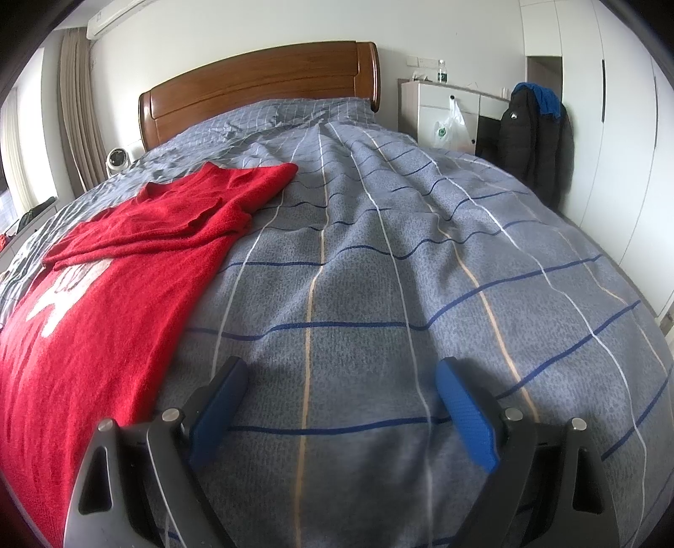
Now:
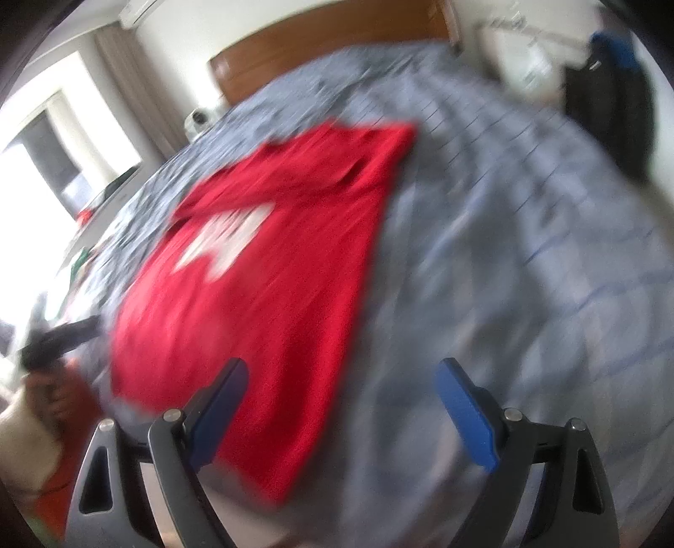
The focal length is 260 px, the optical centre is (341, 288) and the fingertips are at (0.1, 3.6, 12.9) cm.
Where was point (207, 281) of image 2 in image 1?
[40, 337]
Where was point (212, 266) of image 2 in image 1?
[48, 320]
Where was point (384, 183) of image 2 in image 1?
[230, 229]
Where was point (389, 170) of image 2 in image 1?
[237, 216]
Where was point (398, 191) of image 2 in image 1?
[249, 237]
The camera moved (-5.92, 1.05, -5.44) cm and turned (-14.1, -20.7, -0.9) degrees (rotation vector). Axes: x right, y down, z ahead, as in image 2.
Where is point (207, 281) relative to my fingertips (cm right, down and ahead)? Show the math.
Same point in image 1: (40, 337)
Lens distortion: too large to triangulate
Estimated depth ≈ 22.6 cm
Right of the camera ≈ -12.9 cm
Down from the camera ≈ -0.7 cm
Offset = (right, down, depth) - fingertips = (-12.9, -0.7, 22.6) - (0.1, 3.6, 12.9) = (-13.0, -4.3, 9.7) cm
Between the fingers? no
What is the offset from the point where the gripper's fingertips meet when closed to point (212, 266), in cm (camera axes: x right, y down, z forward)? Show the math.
Same point in image 1: (48, 320)
Lens distortion: too large to triangulate
Estimated depth ≈ 24.0 cm
Right of the camera ≈ -13.1 cm
Down from the camera ≈ -2.3 cm
Offset = (right, down, depth) - fingertips = (-13.1, -2.3, 24.0) - (0.1, 3.6, 12.9) = (-13.2, -5.9, 11.1) cm
Between the fingers? no
